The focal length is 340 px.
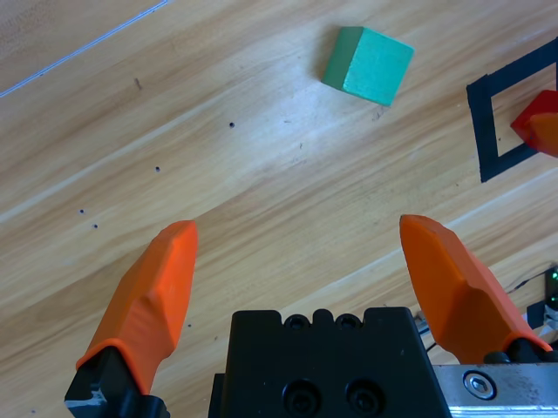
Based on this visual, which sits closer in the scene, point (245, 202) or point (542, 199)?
point (245, 202)

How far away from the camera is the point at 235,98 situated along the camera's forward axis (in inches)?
10.01

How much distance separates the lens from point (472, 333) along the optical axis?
98 millimetres

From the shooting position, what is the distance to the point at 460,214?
0.352 m

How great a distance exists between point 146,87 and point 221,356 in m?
0.283

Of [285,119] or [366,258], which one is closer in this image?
[285,119]

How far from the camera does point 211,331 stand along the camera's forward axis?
35.5 cm

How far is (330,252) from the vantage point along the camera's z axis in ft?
1.113

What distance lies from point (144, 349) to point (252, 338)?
35mm

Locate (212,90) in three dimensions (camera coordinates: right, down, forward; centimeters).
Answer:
(-4.8, -8.8, 24.8)

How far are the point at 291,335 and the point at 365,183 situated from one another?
252mm

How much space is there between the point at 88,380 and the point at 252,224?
23.5cm

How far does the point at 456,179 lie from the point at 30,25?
357mm

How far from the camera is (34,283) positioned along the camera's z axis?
0.289 m

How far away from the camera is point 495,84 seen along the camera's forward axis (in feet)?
0.958

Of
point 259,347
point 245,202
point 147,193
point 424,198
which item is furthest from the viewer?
point 424,198

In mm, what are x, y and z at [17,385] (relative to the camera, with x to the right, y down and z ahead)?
(-256, 171, 334)

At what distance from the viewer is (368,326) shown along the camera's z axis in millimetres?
79

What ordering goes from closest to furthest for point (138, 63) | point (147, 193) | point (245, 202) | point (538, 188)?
point (138, 63)
point (147, 193)
point (245, 202)
point (538, 188)

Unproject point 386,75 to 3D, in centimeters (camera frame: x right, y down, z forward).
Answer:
(7.2, -9.1, 22.8)

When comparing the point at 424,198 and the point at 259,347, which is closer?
the point at 259,347

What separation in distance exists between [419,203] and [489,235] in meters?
0.108

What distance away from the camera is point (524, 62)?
0.944 feet
